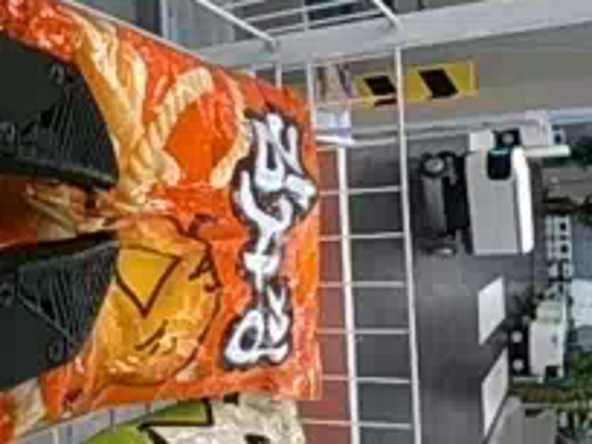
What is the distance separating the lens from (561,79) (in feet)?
6.012

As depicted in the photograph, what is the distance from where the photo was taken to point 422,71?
1998mm

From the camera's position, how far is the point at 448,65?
1.946 m

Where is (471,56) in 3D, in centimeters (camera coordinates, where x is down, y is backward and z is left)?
(-52.1, -194.4, -55.4)

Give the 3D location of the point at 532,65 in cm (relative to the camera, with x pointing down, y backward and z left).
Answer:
(-47.6, -186.2, -71.9)

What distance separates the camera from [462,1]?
76.91 inches

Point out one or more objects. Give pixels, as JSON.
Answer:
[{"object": "orange bag", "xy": [192, 129]}]

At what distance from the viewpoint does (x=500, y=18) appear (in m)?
0.324

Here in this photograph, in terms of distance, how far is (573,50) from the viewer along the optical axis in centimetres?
180.5

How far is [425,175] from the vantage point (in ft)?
14.631

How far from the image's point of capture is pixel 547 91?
1853 millimetres
